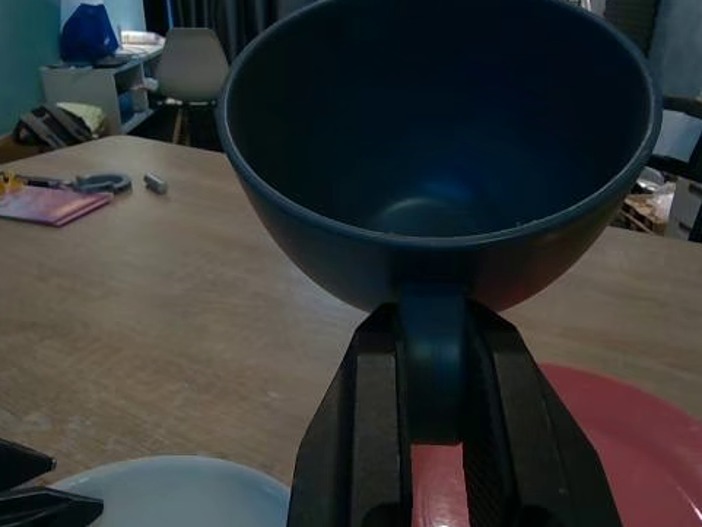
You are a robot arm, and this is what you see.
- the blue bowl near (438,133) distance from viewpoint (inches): 6.7
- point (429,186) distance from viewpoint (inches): 6.9
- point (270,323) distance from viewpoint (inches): 17.3
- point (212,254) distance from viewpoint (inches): 21.2
